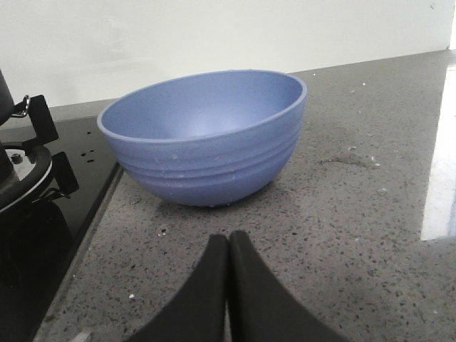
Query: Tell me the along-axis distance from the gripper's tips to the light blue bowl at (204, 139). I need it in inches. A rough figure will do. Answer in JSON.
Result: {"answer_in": 4}
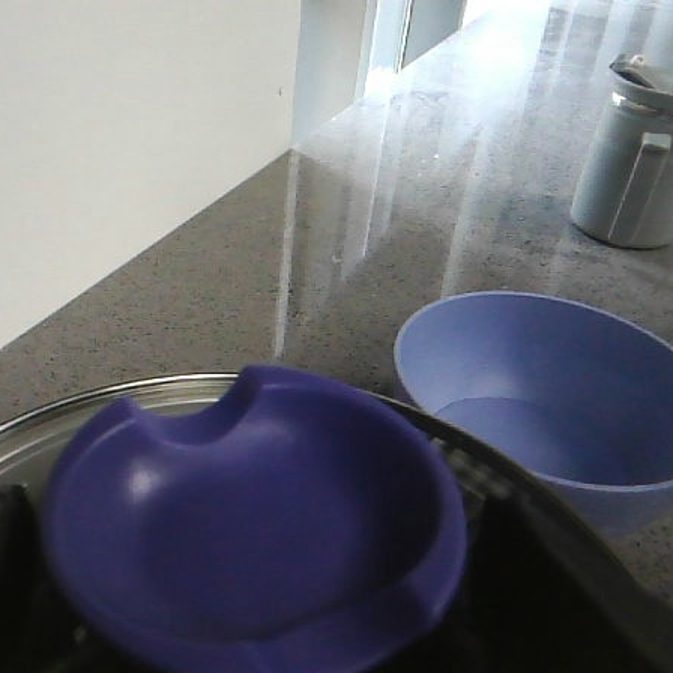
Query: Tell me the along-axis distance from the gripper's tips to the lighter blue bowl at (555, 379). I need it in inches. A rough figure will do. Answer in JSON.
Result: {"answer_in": 11}
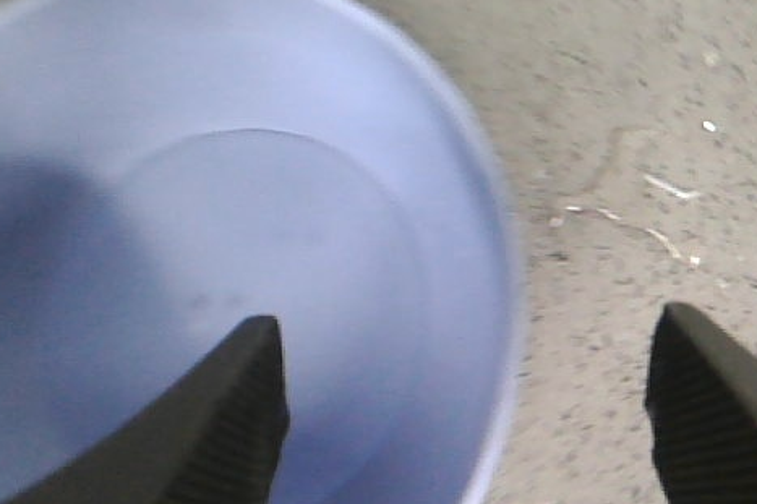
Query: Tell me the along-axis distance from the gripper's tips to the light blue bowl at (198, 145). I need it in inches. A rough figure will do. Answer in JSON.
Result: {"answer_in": 5}
